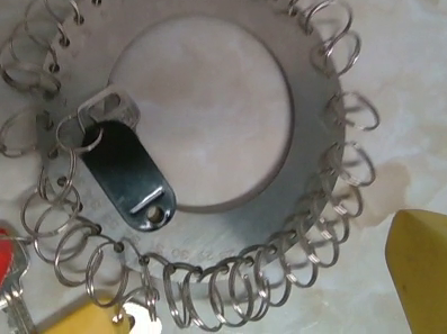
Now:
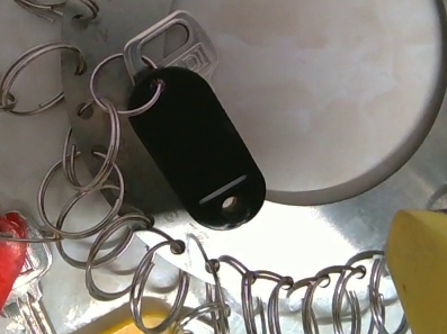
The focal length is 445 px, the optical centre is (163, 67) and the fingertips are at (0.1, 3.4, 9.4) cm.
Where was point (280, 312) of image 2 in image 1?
[192, 293]
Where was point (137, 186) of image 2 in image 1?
[89, 203]
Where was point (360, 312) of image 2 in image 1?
[253, 294]
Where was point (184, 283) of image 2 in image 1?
[125, 277]
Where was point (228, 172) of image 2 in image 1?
[150, 189]
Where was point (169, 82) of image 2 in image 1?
[107, 129]
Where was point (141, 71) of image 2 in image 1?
[89, 124]
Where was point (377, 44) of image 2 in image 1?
[247, 103]
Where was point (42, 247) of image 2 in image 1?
[22, 252]
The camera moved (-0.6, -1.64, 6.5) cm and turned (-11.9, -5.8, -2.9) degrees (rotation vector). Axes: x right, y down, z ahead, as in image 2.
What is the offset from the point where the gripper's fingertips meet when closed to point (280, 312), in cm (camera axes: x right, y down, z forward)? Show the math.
In image 1: (192, 293)
Lens distortion: small
With the camera's turn undone = (192, 293) rotated by (11.9, 5.8, 2.9) degrees = (225, 190)
Shift in y = 190 - 312 = -122 px
Pixels from centre = 190 - 67 = 123 px
Depth = (focal length × move down - pixels from centre × move ahead) / shift = (445 × (-1.64) - 123 × 6.5) / (-122) = (-729.8 - 799.5) / (-122) = -1529.3 / (-122) = 12.5 cm
Right of the camera = (x - centre x) × depth / focal length = (280 - 163) × 12.5 / 445 = 3.3 cm
Down from the camera = (y - centre y) × depth / focal length = (312 - 67) × 12.5 / 445 = 6.9 cm
Offset = (right, down, depth) - fingertips = (3.3, 6.9, 12.5) - (0.1, 3.4, 9.4) = (3.2, 3.5, 3.1) cm
Between the fingers? no
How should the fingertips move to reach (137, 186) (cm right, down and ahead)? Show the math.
In image 1: (89, 203)
Lens distortion: small
With the camera's turn undone = (89, 203) rotated by (11.9, 5.8, 2.9) degrees = (133, 103)
Shift in y = 103 - 186 = -83 px
Pixels from centre = 103 - 67 = 36 px
Depth = (focal length × move down - pixels from centre × move ahead) / shift = (445 × (-1.64) - 36 × 6.5) / (-83) = (-729.8 - 234) / (-83) = -963.8 / (-83) = 11.6 cm
Right of the camera = (x - centre x) × depth / focal length = (137 - 163) × 11.6 / 445 = -0.7 cm
Down from the camera = (y - centre y) × depth / focal length = (186 - 67) × 11.6 / 445 = 3.1 cm
Offset = (right, down, depth) - fingertips = (-0.7, 3.1, 11.6) - (0.1, 3.4, 9.4) = (-0.8, -0.3, 2.2) cm
Between the fingers? no
